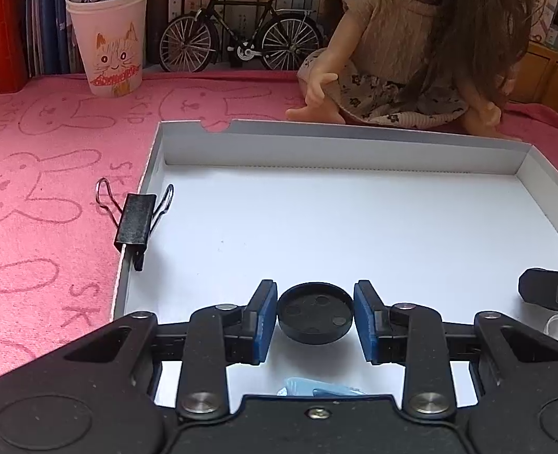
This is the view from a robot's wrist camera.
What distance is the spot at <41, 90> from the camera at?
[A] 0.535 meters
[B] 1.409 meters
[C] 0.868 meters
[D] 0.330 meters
[D]
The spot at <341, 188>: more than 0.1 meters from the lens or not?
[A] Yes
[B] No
[A]
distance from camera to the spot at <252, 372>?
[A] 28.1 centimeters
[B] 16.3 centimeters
[B]
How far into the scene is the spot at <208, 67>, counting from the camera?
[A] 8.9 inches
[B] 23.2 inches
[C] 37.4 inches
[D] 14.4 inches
[D]
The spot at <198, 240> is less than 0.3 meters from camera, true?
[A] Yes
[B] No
[A]
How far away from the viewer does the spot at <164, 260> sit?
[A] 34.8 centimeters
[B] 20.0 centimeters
[B]
